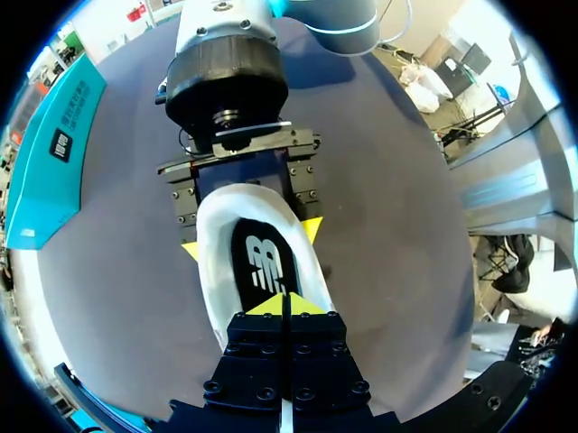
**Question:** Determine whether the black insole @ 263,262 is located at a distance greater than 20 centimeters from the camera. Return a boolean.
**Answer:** false

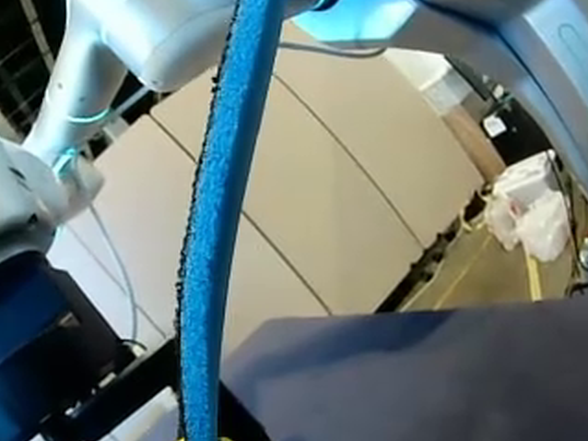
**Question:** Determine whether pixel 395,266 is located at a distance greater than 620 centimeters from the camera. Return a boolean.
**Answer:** false

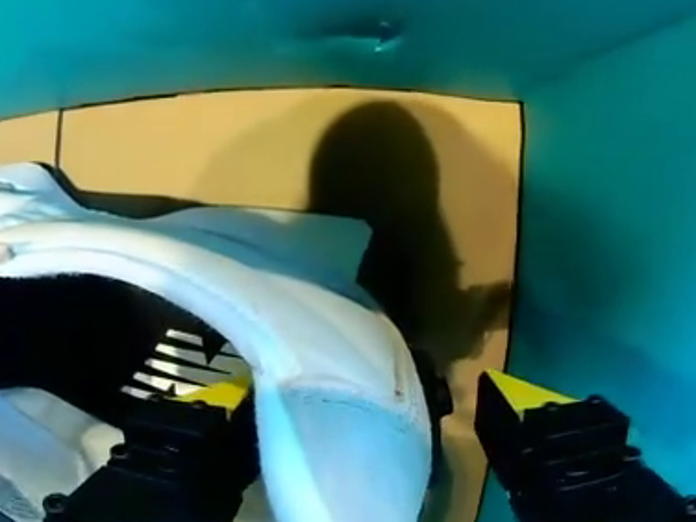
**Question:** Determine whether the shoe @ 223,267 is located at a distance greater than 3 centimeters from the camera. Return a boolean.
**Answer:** true

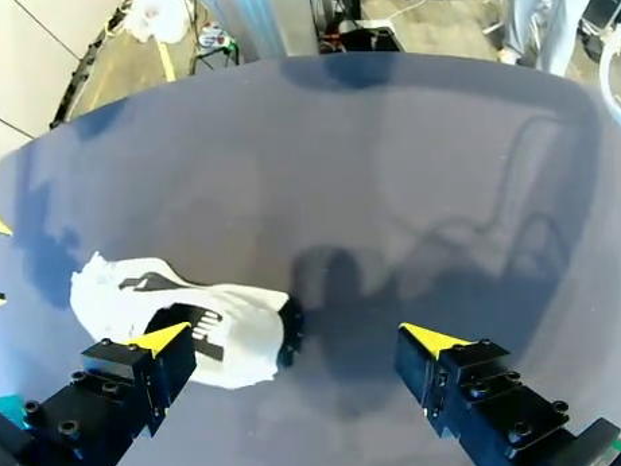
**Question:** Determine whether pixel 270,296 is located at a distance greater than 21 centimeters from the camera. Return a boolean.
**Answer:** true

